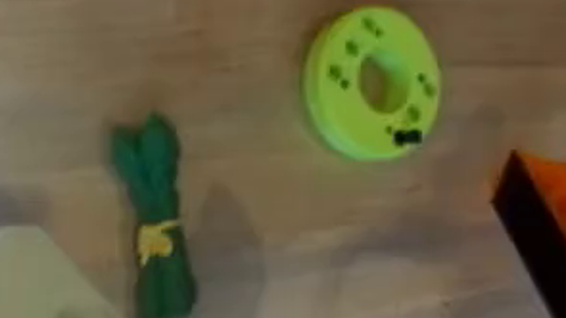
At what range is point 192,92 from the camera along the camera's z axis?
0.387 metres

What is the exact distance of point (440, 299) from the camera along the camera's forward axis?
456mm

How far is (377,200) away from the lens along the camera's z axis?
0.444 meters

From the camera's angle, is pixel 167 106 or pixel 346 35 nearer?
pixel 167 106

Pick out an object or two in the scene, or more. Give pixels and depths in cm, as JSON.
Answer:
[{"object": "dark green vegetable", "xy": [158, 221], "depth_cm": 33.7}]

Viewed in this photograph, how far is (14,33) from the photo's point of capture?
0.337 metres

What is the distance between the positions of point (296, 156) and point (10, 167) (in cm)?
16.8

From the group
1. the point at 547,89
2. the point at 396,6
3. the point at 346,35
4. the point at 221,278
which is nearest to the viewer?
the point at 221,278

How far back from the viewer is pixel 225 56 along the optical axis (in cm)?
40.3

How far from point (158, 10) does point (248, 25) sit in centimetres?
5.7

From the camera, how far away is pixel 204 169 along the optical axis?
1.254ft

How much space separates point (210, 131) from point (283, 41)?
0.257ft

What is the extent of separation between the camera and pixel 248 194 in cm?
39.5

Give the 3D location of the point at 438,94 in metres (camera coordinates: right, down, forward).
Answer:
(0.093, -0.039, 0.450)

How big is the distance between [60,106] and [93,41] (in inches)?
1.62

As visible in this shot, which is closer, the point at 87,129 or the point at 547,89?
the point at 87,129

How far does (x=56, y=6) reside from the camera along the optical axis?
353 millimetres

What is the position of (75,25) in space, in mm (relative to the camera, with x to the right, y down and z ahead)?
(-108, -70, 356)
